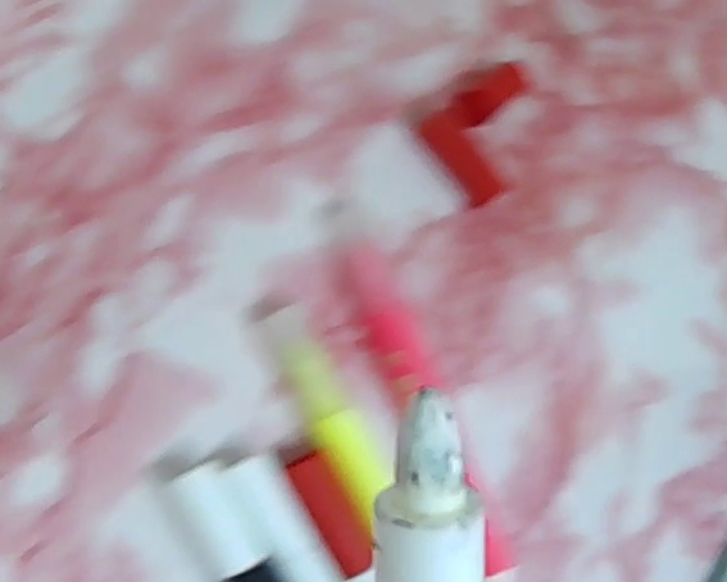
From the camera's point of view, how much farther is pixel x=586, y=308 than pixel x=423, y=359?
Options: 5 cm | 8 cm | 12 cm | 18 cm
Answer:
5 cm
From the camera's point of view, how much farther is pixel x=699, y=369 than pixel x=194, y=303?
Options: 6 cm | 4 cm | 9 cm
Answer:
9 cm
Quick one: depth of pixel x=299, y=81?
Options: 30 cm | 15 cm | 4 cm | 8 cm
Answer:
30 cm
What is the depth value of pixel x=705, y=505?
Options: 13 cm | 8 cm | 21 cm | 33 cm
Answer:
33 cm
